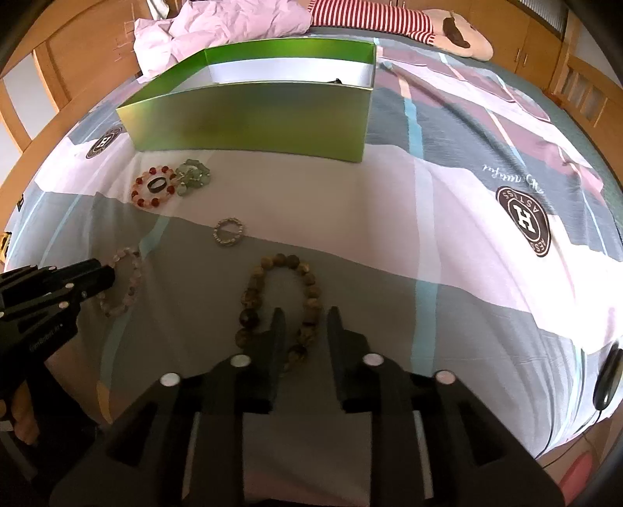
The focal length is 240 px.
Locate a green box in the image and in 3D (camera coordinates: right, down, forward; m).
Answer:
(253, 116), at (-0.045, -0.114, 0.173)

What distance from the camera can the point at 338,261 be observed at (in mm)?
152

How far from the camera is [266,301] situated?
14.0 cm

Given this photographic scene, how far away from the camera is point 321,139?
18.2 centimetres

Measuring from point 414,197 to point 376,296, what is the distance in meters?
0.091

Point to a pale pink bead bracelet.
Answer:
(124,288)

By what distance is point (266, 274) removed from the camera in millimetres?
149

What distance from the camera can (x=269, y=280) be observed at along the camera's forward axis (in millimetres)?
147

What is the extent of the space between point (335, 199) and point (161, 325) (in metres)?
0.153

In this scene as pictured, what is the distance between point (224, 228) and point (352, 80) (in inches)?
11.38

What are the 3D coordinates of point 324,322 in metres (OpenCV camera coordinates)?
(0.010, 0.039, 0.134)

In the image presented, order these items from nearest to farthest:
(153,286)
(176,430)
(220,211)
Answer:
(176,430) < (153,286) < (220,211)

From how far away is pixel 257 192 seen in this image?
7.18 inches

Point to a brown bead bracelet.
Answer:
(280, 300)

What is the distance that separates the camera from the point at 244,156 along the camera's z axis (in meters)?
0.205

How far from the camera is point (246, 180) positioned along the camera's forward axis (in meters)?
0.189

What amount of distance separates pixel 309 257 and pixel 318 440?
11.1cm

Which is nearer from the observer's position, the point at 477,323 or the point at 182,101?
the point at 477,323

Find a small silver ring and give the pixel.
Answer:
(230, 231)

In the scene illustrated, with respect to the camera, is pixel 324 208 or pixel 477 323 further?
pixel 324 208

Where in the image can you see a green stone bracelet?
(193, 178)

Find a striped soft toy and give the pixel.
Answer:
(389, 19)

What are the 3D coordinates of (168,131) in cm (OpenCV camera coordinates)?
(-14.6, -12.9, 19.7)
